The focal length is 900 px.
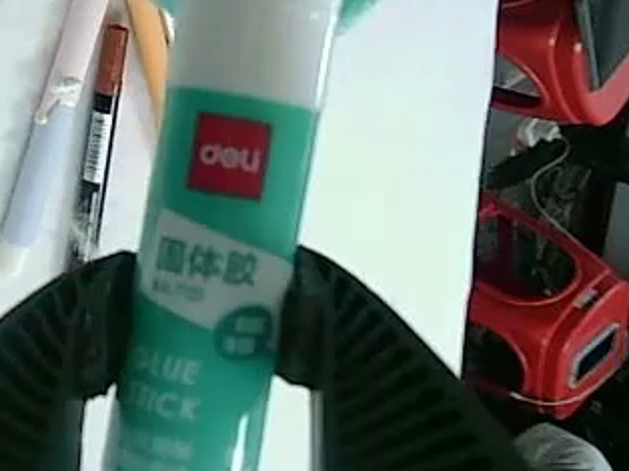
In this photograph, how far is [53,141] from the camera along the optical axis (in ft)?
1.220

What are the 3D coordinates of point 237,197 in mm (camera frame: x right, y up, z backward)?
(-11, 5, -129)

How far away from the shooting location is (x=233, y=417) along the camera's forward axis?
132mm

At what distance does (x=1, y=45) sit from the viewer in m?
0.342

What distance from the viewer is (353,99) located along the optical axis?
0.534 metres

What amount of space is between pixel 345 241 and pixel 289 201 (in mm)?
454

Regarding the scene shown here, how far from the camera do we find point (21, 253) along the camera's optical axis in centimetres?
39.0

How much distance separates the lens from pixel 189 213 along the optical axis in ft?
0.426

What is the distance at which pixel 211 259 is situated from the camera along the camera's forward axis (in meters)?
0.129

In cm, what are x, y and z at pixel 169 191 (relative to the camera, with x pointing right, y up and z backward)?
(-2.1, 0.6, -13.1)

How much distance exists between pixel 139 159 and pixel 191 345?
0.999 feet

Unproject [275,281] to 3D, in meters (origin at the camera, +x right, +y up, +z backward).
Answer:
(-0.006, -0.007, -0.132)

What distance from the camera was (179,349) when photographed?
129 mm

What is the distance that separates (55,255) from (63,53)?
9.7 cm

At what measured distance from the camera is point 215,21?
12.9cm
